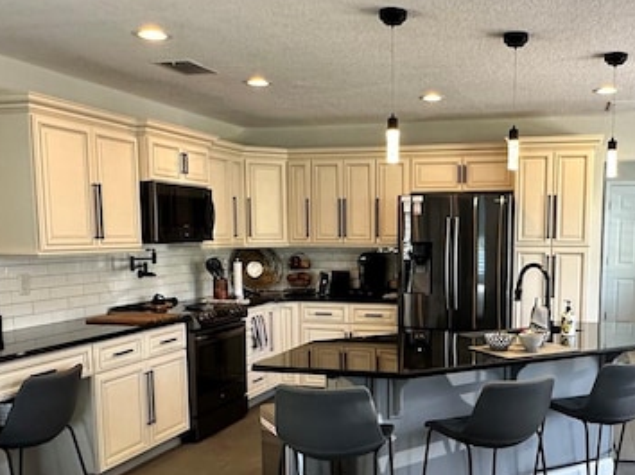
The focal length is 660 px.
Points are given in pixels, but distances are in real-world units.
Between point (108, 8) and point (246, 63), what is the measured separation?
3.46 feet

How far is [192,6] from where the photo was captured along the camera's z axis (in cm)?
309

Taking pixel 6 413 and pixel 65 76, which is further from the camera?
pixel 65 76

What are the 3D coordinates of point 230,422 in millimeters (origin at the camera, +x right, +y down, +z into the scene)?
(-650, 1406, 5042)

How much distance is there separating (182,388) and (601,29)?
337cm

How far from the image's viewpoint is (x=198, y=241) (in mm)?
5254

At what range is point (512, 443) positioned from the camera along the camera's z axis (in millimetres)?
2707

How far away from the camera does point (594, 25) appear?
3100mm

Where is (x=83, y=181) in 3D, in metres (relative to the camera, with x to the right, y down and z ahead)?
(-1.37, -0.31, 4.26)

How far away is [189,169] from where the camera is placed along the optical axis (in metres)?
5.16

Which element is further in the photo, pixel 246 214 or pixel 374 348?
pixel 246 214

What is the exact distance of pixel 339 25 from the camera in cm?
329

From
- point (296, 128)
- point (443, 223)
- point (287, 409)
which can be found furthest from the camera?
point (296, 128)

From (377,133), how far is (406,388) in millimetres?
3684

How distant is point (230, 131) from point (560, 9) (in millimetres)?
4224

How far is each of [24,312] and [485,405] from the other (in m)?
2.89

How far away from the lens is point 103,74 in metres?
4.52

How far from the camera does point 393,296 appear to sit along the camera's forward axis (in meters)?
5.91

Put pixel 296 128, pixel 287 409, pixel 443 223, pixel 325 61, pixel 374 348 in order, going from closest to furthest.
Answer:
1. pixel 287 409
2. pixel 374 348
3. pixel 325 61
4. pixel 443 223
5. pixel 296 128

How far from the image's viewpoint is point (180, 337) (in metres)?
4.57

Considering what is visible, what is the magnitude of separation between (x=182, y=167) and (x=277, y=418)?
278 cm

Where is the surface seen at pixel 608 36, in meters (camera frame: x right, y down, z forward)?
(1.46, -1.01, 3.26)

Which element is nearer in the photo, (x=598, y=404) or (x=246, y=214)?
(x=598, y=404)
